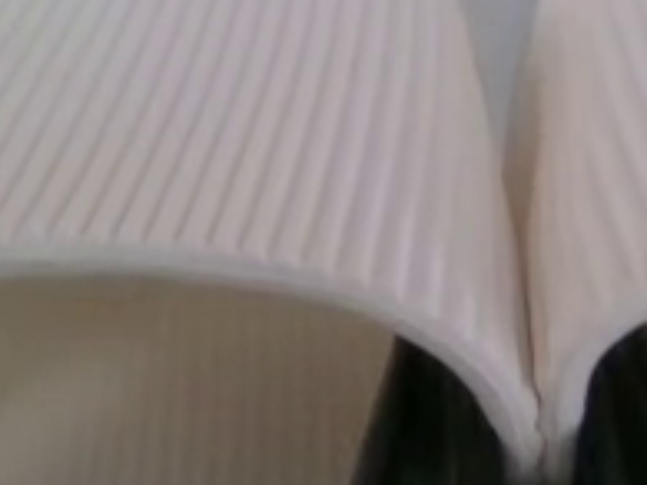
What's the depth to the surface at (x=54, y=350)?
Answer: 15.5 centimetres.
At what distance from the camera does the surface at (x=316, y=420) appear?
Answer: 14.7 centimetres.
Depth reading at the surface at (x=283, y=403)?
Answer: 14.9 centimetres.
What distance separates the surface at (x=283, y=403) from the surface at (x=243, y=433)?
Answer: 0.7 centimetres.
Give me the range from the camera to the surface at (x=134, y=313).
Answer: 15.7 centimetres.
